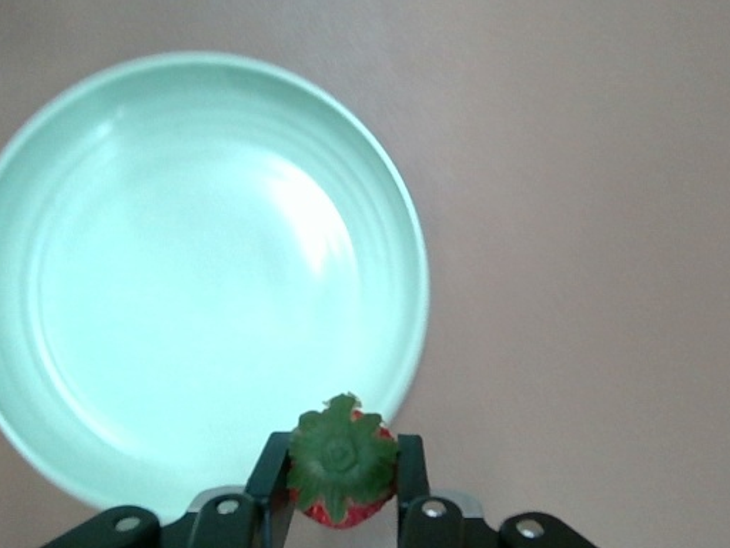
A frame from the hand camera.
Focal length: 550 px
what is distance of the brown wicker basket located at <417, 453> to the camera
I don't see a brown wicker basket.
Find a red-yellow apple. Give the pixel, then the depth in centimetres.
I can't see the red-yellow apple here.
What is the Euclidean distance between the spot at pixel <522, 173> and the plate located at <90, 273>?
Around 21 centimetres, point to point.
